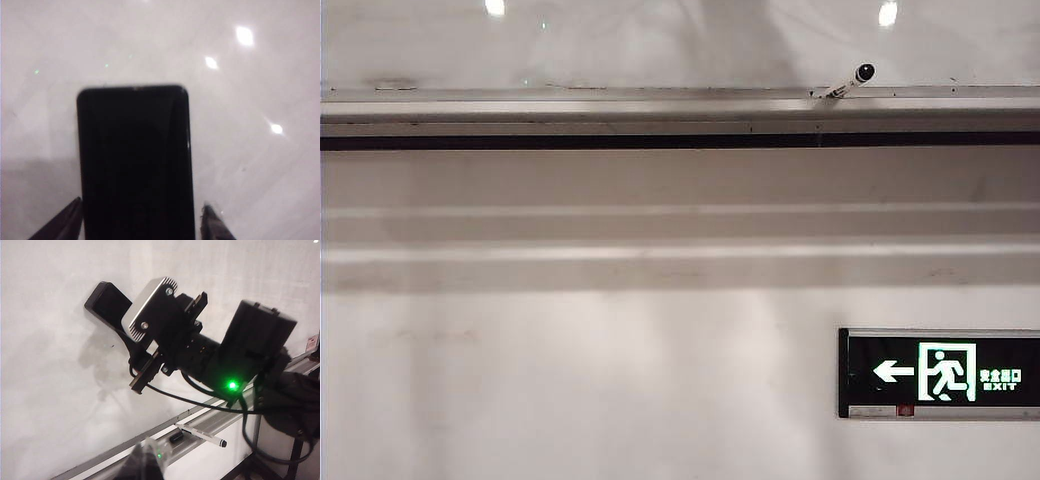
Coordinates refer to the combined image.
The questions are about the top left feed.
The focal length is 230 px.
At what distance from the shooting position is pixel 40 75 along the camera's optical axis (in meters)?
0.137

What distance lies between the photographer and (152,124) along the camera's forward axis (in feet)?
0.391

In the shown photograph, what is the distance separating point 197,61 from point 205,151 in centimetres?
5.3

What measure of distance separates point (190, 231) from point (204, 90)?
0.079 m

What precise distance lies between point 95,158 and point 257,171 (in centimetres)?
9.2

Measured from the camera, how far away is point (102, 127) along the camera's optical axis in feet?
0.386

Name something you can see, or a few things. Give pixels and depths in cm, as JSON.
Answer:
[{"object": "eraser", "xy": [134, 159], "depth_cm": 11.9}]

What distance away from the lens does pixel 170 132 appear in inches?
4.77

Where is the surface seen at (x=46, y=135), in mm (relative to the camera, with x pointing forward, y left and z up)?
(138, 70, -10)

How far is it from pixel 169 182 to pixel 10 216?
0.335 ft

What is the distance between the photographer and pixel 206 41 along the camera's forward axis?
0.134 meters

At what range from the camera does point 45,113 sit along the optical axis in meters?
0.137

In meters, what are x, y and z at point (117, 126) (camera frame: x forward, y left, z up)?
(0.118, 0.024, -0.004)

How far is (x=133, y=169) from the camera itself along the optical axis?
119mm

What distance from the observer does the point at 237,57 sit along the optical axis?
0.440 ft
